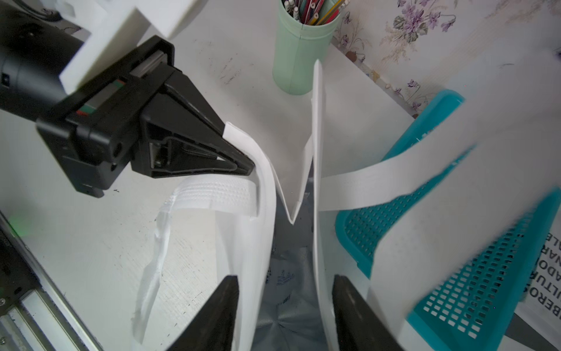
For alignment with the blue basket @ (462, 316), how should the TCP move sideways and vertically in the tool frame in metres? Answer in JSON. Use signs: + is right and up.
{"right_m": 0.273, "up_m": -0.226}
How far in front of the tool tip does the pencil cup @ (302, 41) sit along the gripper's axis, ignoring sideways offset in metres? Answer in JSON.
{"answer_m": 0.314}
How far does the arm still need to advance before the fingertips are even with the blue basket @ (462, 316) in metres? Answer in JSON.
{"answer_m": 0.117}
In this wrist-cam shot, is the pencil cup @ (302, 41) right of the fingers? Answer in JSON.
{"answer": true}
Please tell me how far I should go up or down in the tool frame to center on the pencil cup @ (302, 41). (in metres) Answer in JSON. Positive means up.
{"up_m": 0.125}
